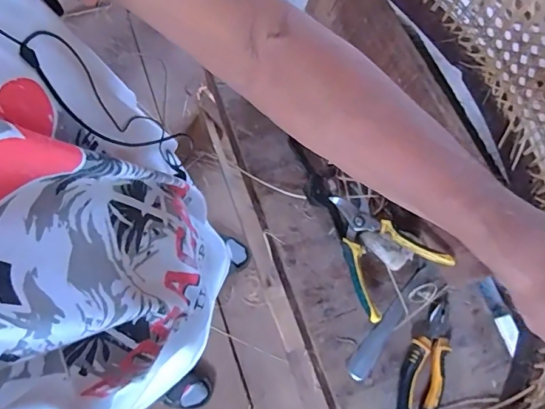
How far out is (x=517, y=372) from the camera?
0.45 metres

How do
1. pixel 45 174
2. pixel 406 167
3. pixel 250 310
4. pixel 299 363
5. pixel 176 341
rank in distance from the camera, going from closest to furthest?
pixel 45 174, pixel 406 167, pixel 176 341, pixel 299 363, pixel 250 310

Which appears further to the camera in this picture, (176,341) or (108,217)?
(176,341)

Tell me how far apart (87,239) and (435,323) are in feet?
1.71

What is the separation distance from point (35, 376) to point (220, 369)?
3.460 ft

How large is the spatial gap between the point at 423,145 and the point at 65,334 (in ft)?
0.84

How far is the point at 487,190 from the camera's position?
30.8 centimetres

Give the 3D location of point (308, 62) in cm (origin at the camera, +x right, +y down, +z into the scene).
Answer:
(2.5, -10.1, 32.3)

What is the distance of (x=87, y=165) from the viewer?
0.27 m

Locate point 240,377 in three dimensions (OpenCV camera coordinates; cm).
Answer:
(-9.2, 48.3, 128.8)

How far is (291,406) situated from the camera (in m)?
1.25

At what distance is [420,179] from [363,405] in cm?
42.2

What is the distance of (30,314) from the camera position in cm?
23.0

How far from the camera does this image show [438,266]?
0.67 m

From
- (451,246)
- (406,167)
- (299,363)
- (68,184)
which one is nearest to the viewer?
(68,184)

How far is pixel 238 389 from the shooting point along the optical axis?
127.8cm

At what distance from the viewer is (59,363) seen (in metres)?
0.30

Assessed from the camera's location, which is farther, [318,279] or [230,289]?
[230,289]

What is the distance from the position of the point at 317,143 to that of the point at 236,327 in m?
1.05

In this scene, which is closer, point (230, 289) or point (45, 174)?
point (45, 174)

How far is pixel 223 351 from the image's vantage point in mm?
1292

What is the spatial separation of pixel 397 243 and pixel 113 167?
0.48 meters

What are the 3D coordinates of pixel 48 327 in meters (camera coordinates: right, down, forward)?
(-0.123, 0.068, 0.246)
